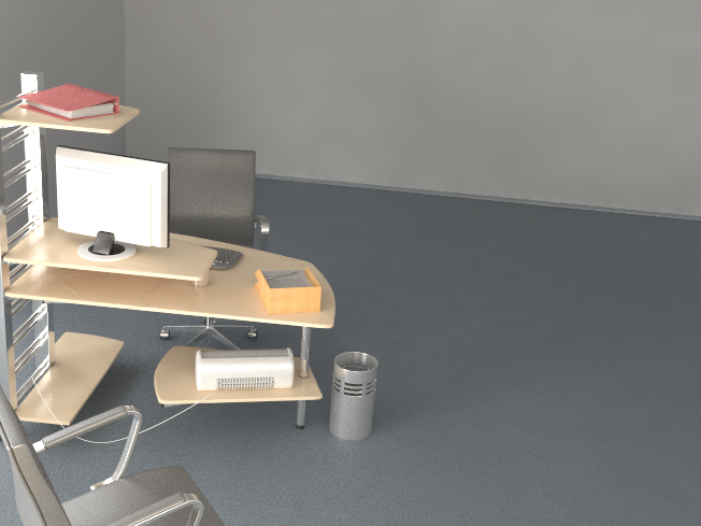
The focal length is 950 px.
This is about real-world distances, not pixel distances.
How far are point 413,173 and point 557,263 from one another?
6.15 ft

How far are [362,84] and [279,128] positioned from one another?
837mm

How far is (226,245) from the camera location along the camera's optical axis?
15.7ft

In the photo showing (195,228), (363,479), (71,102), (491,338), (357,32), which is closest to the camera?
(71,102)

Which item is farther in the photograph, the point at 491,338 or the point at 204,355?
the point at 491,338

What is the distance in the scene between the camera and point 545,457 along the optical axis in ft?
14.8

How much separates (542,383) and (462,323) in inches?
32.4

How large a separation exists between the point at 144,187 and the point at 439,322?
2457 millimetres

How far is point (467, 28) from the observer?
314 inches

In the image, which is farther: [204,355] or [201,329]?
[201,329]

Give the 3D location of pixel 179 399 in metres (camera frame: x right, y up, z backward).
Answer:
(-0.76, -0.60, -4.22)

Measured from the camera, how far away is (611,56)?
7948 millimetres

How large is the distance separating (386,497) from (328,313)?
2.74 feet

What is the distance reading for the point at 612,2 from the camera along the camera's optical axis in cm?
780

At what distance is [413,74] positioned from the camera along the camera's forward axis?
813cm

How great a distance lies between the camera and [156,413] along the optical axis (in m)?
4.64

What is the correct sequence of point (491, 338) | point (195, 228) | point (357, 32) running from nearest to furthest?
1. point (195, 228)
2. point (491, 338)
3. point (357, 32)

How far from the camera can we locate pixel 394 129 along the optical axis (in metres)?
8.32

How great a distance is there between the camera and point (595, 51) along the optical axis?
794 centimetres

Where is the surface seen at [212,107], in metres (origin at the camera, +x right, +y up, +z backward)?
(-1.20, 1.36, -8.37)

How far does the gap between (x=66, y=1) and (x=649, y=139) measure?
4.85 m

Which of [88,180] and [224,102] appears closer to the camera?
[88,180]

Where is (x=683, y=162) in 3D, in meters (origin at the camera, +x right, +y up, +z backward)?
(2.89, 0.87, -8.21)
